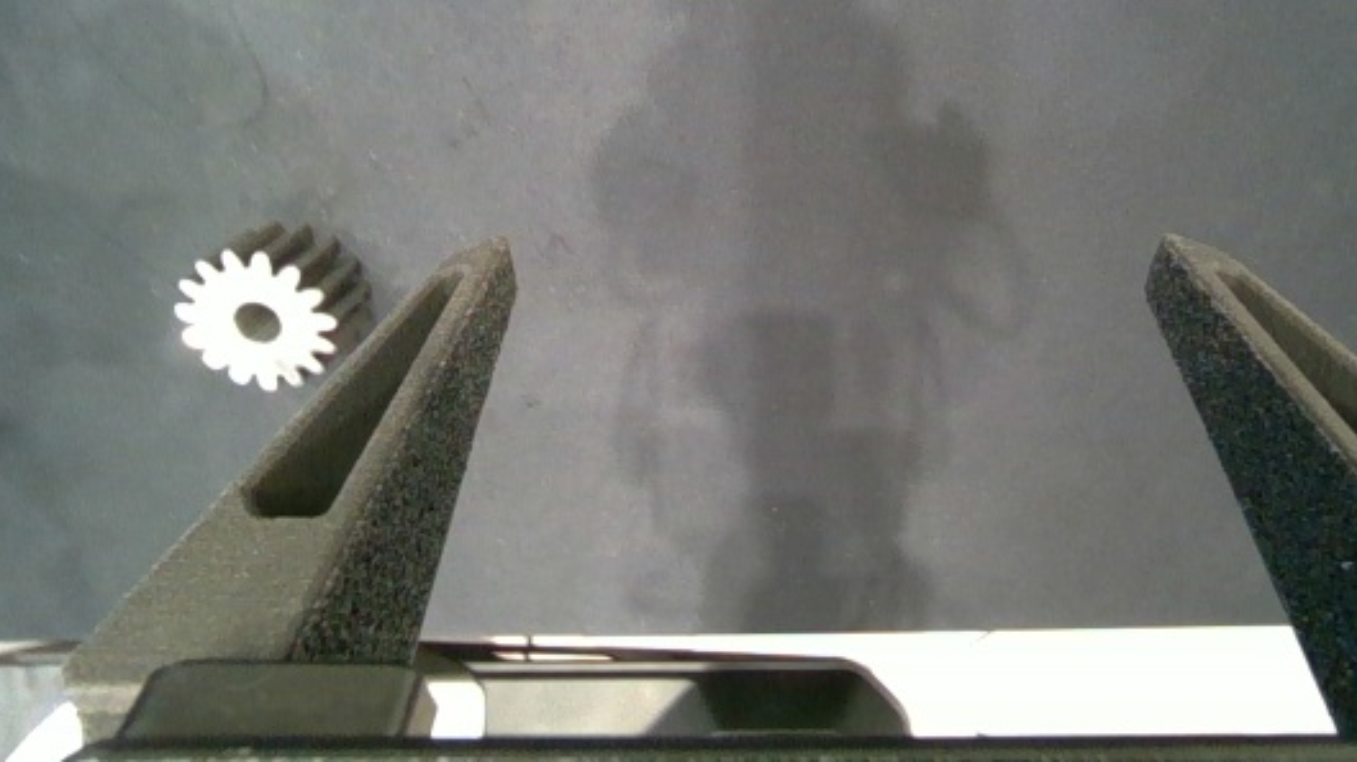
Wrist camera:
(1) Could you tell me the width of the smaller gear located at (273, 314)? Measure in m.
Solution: Approximately 0.057 m
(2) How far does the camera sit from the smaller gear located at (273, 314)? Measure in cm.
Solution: Approximately 28.1 cm
